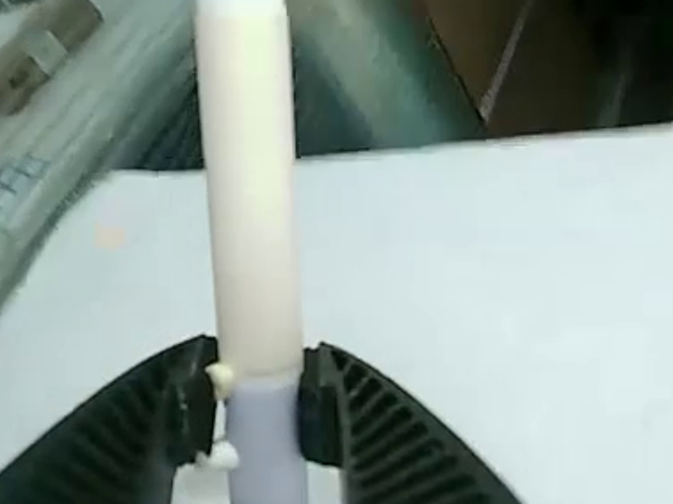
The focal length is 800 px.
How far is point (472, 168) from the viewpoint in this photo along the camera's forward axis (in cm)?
50.2

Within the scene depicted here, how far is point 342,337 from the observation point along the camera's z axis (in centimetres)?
45.9

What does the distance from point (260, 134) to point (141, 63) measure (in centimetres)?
77.3

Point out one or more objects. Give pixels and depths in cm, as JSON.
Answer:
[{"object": "pen", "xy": [243, 139], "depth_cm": 11.8}]

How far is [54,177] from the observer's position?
2.530 feet

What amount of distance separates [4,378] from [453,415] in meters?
0.372

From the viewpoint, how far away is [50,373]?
57.4cm

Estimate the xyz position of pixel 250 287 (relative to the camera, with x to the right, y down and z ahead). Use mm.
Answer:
(-13, 6, 124)

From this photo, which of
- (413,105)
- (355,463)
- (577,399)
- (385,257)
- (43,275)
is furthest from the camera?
(413,105)

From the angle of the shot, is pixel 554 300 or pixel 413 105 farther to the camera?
pixel 413 105

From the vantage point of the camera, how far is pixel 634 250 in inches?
15.98

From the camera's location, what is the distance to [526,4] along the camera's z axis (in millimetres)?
1426

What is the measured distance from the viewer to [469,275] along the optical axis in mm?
446

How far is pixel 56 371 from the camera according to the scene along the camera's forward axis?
0.572 meters

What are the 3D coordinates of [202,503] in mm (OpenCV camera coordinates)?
(-72, 135, 429)

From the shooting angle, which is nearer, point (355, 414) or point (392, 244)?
point (355, 414)

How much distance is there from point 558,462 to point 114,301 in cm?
36.1

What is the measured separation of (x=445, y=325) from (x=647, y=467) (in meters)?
0.127
